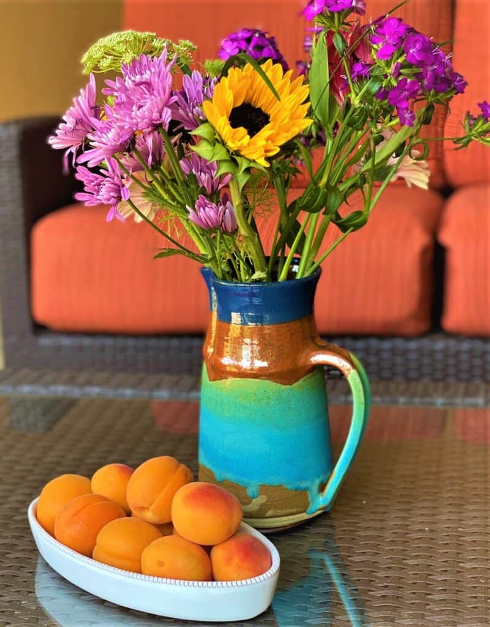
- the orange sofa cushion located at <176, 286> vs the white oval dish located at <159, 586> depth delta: 110 centimetres.
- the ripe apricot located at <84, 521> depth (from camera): 96 centimetres.
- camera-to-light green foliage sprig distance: 97 centimetres.
